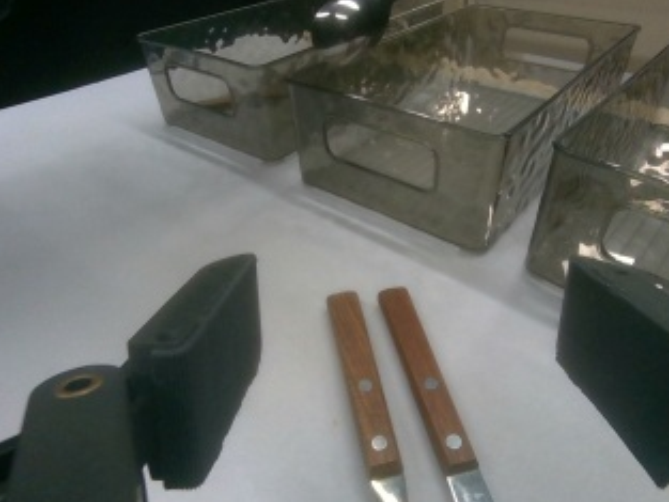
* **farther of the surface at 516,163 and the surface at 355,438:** The surface at 516,163.
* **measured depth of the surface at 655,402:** 7 centimeters.
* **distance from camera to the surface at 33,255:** 30 centimeters.
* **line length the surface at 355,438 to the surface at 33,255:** 24 centimeters.
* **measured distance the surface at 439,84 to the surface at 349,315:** 32 centimeters.
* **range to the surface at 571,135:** 22 centimeters.
